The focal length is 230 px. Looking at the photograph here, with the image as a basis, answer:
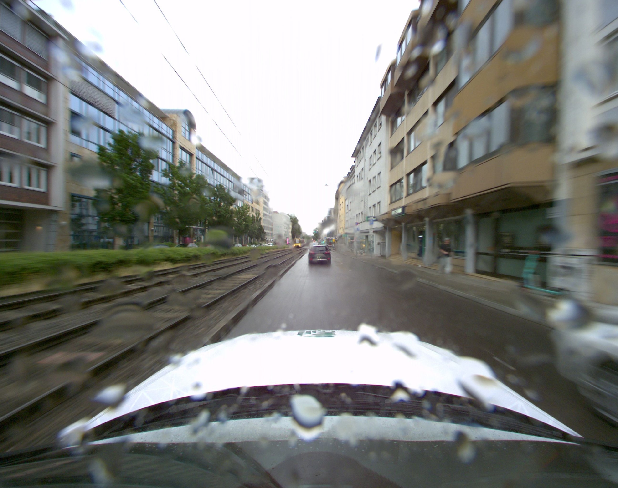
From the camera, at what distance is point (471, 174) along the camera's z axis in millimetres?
8100

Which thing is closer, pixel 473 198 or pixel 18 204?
pixel 473 198

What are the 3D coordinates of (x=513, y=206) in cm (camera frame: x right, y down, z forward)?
(649, -116, 748)

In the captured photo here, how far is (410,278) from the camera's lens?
9750 mm

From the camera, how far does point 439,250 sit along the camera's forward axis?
10.5 metres

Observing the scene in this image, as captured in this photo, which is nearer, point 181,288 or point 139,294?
point 139,294

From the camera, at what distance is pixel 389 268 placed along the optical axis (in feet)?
42.5

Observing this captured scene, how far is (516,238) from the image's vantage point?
7.61 m

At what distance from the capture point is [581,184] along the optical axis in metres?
5.58

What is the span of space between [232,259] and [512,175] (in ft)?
61.5

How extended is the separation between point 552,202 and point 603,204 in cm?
140

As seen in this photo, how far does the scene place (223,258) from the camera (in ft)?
69.4

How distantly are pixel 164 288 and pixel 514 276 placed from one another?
11778 mm

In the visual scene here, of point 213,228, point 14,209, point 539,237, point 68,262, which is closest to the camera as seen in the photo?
point 539,237

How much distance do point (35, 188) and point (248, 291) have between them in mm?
20938

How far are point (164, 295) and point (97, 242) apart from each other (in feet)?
72.8

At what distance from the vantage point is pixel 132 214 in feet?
66.0

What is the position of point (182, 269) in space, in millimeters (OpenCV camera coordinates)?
(-7046, 1440, 12498)

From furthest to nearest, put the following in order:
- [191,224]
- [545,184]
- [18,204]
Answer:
[191,224]
[18,204]
[545,184]

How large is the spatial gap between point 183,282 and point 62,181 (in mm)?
17526

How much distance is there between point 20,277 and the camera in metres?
6.75

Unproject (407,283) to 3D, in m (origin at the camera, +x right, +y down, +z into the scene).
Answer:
(3.59, 1.53, 8.84)

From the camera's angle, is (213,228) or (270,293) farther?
(213,228)
